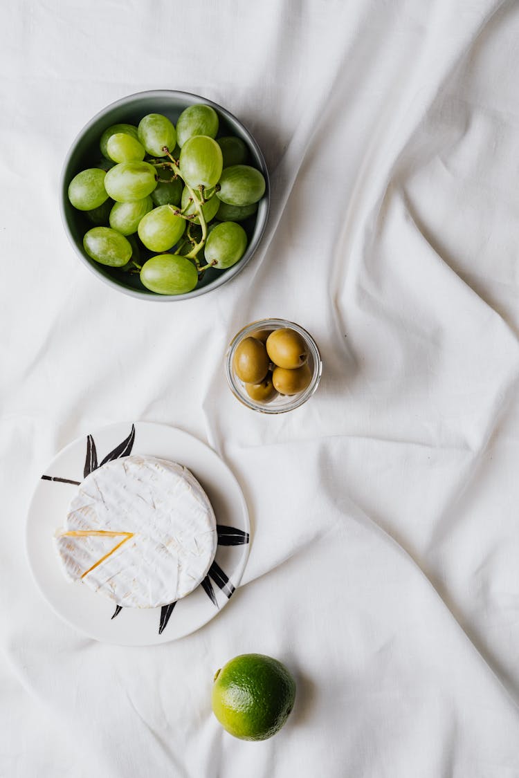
Question: Width of the bowl of green grapes @ (x=165, y=196) please.
Answer: Roughly 14.6 cm

Question: Hey, how wide's the green lime?
Answer: Roughly 6.1 cm

Question: For my lab report, what is the width of the small glass jar?
Answer: Roughly 6.9 cm

Question: How wide does the white ceramic plate measure?
Answer: Roughly 16.6 cm

Question: How much distance lies between the green lime @ (x=253, y=696) and the bowl of green grapes @ (x=165, y=196), point to point?
Answer: Roughly 35.6 cm

